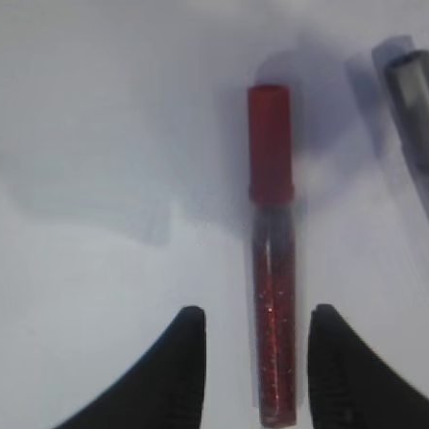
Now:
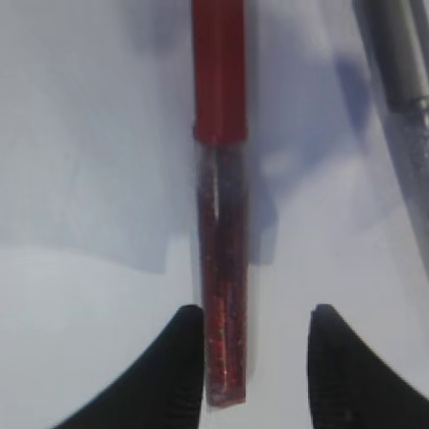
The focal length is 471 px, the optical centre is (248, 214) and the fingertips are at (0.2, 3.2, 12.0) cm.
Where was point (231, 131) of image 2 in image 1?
[279, 191]
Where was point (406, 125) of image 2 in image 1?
out of view
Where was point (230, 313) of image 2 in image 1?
[281, 345]
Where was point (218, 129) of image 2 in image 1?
[267, 190]
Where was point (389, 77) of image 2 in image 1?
[416, 146]
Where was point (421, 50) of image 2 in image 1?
out of view
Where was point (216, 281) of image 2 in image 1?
[268, 318]
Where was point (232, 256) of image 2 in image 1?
[281, 297]
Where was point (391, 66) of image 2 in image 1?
[417, 138]
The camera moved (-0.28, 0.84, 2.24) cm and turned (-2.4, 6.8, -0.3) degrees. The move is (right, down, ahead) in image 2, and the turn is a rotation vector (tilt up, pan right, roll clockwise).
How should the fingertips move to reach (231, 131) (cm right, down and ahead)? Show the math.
Same point in image 1: (279, 191)
Lens distortion: small
Without the rotation = (279, 191) rotated by (2.4, -6.8, 0.3) degrees = (223, 171)
Parallax in y = 171 - 131 = 40 px
Pixels from centre = 171 - 214 = -43 px
Depth = (focal length * move down - pixels from centre * move ahead) / parallax = (471 * 0.84 - (-43) * 2.24) / 40 = (395.64 - (-96.32)) / 40 = 491.96 / 40 = 12.3 cm
Right of the camera = (x - centre x) * depth / focal length = (231 - 248) * 12.3 / 471 = -0.4 cm
Down from the camera = (y - centre y) * depth / focal length = (131 - 214) * 12.3 / 471 = -2.2 cm
Offset = (right, down, depth) - fingertips = (-0.4, -2.2, 12.3) - (0.2, 3.2, 12.0) = (-0.6, -5.4, 0.3) cm
If I closed now, would that point be between the fingertips? no
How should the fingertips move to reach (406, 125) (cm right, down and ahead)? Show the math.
Same point in image 1: out of view, so can't triangulate
Estimated depth ~ 12.0 cm
Right of the camera = (x - centre x) * depth / focal length = (406 - 248) * 12.0 / 471 = 4.0 cm
Down from the camera = (y - centre y) * depth / focal length = (125 - 214) * 12.0 / 471 = -2.3 cm
Offset = (right, down, depth) - fingertips = (4.0, -2.3, 12.0) - (0.2, 3.2, 12.0) = (3.8, -5.5, 0.0) cm
If I closed now, would that point be between the fingertips? no
